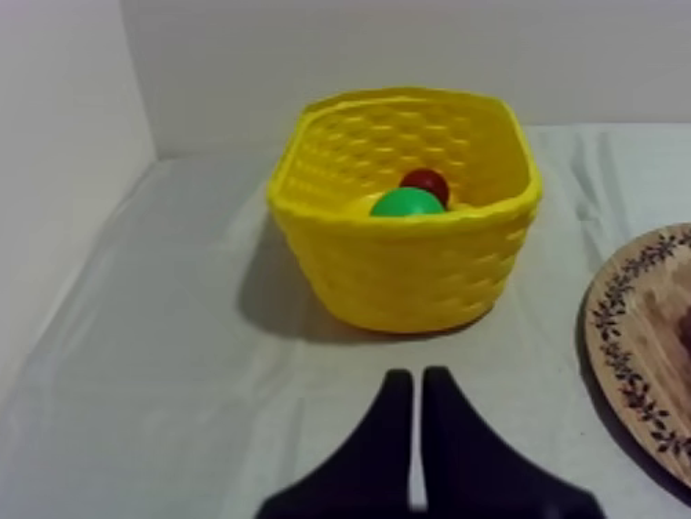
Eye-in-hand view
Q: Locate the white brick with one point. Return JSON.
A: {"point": null}
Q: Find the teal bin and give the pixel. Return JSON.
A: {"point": null}
